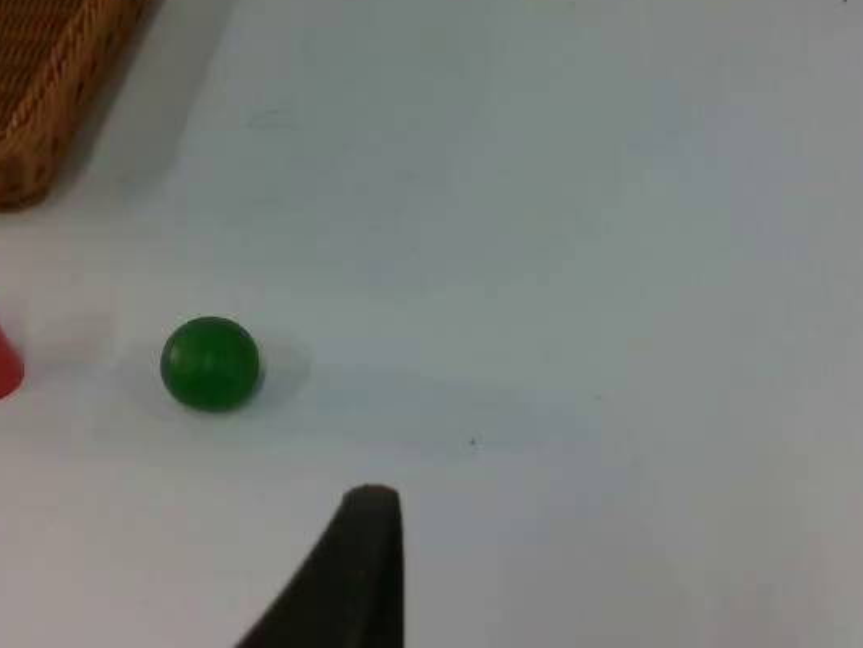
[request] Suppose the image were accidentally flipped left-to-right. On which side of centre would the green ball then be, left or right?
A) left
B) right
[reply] B) right
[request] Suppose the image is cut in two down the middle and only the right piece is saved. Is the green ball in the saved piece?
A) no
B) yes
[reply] A) no
